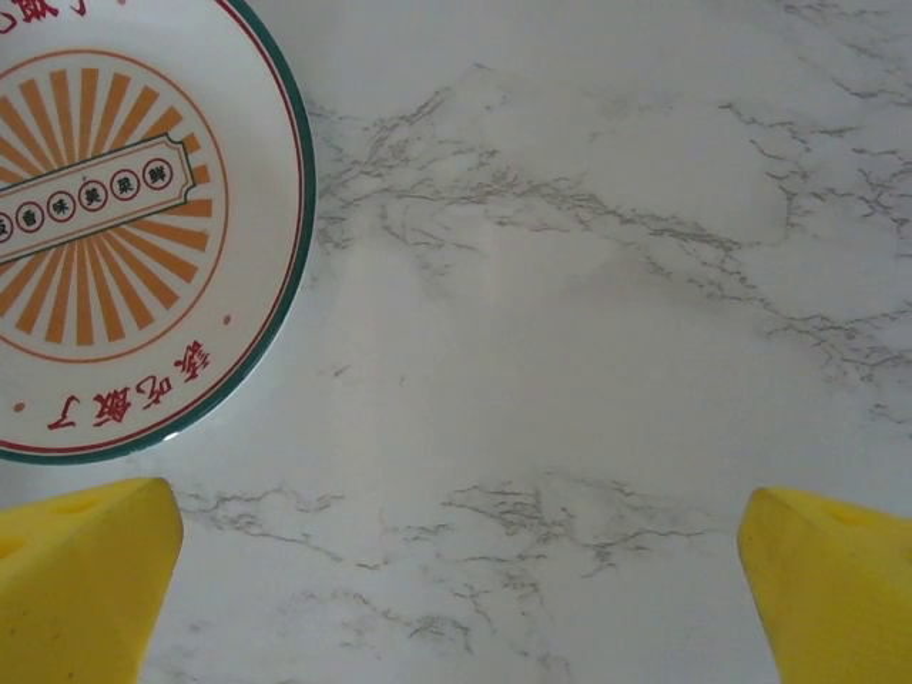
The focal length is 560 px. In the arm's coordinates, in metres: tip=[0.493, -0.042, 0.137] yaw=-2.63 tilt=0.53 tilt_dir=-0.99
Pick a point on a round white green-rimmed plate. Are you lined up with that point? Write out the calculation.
Round white green-rimmed plate: pixel (160, 184)
Spot straight below the gripper: (474, 421)
Gap right in the picture ≈ -0.127 m
Gap up in the picture ≈ 0.093 m
Picture right, in the arm's axes = (cos(yaw), sin(yaw)) = (cos(-2.63), sin(-2.63)) = (-0.872, -0.490)
Picture up, in the arm's axes = (-sin(yaw), cos(yaw)) = (0.490, -0.872)
Move = gap right × picture right + gap up × picture up = -0.127 × (-0.872, -0.490) + 0.093 × (0.490, -0.872) = (0.156, -0.019) m
Goal = tip + move = (0.493, -0.042) + (0.156, -0.019) = (0.649, -0.061) m
Length of the move = √(0.156² + (-0.019)²) = 0.157 m
Lined up (within 0.02 m)? 0.157 ≥ 0.02, so no
